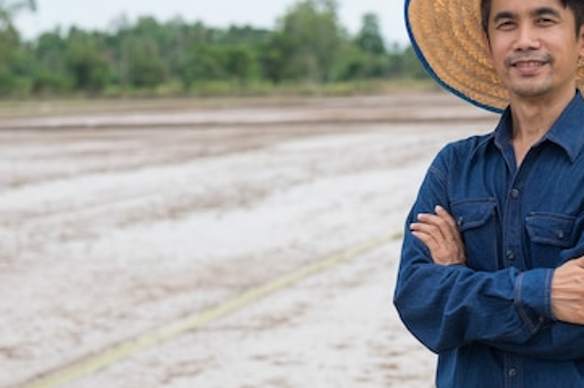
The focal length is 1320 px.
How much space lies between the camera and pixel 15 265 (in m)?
10.7

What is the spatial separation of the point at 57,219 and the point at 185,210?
4.52 feet

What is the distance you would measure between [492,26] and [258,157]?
19.4 m

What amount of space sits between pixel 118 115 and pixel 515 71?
145ft

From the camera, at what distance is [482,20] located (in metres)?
2.98

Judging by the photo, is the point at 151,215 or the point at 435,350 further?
the point at 151,215

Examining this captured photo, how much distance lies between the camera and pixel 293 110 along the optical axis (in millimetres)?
47827

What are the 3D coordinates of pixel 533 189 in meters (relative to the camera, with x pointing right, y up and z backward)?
(0.49, 0.01, -2.68)

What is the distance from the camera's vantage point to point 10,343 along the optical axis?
25.7 ft

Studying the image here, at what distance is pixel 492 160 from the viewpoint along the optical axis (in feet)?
9.17

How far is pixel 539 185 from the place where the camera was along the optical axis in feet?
8.79

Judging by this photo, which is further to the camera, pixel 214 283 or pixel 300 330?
pixel 214 283

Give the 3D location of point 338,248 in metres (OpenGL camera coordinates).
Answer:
(0.41, -0.47, -11.41)

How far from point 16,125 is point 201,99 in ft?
114

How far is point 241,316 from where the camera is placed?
8.52 metres

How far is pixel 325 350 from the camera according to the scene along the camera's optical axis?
24.5 ft

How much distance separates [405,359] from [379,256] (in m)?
3.66

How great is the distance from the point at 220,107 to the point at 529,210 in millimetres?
53122

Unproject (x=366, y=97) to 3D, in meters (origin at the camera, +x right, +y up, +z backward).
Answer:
(3.76, 4.86, -66.62)

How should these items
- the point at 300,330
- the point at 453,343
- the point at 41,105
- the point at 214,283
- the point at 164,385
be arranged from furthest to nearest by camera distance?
1. the point at 41,105
2. the point at 214,283
3. the point at 300,330
4. the point at 164,385
5. the point at 453,343

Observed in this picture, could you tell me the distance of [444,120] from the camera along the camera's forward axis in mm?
34799

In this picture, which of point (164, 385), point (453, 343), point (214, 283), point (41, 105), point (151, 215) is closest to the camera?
point (453, 343)

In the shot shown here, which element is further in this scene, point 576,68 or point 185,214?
point 185,214
